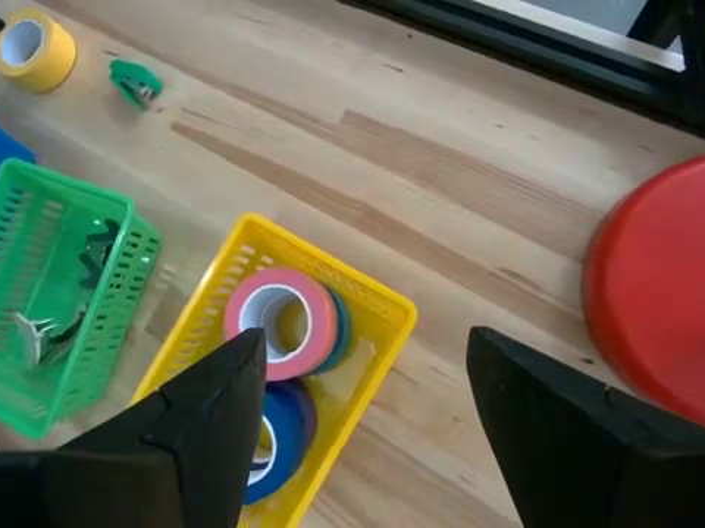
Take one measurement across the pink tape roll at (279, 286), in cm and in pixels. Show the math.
True span ≈ 6.3 cm
Edges: (243, 280), (322, 361)
Span in the image = sqrt((322 - 243)^2 + (361 - 280)^2) = 113 px
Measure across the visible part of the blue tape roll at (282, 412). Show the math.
True span ≈ 5.6 cm
Edges: (271, 493), (292, 387)
Span in the image = sqrt((292 - 271)^2 + (493 - 387)^2) = 108 px
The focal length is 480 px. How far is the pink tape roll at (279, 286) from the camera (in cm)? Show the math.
Depth = focal length * true span / span in the image = 480 * 6.3 / 113 = 26.8 cm
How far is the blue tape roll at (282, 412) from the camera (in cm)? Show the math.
Depth = focal length * true span / span in the image = 480 * 5.6 / 108 = 24.9 cm
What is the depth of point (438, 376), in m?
0.284
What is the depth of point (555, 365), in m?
0.084
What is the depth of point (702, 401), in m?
0.230
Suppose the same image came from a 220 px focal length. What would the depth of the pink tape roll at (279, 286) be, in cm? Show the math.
Depth = focal length * true span / span in the image = 220 * 6.3 / 113 = 12.3 cm
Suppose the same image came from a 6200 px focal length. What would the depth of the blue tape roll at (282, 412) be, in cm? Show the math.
Depth = focal length * true span / span in the image = 6200 * 5.6 / 108 = 321.5 cm
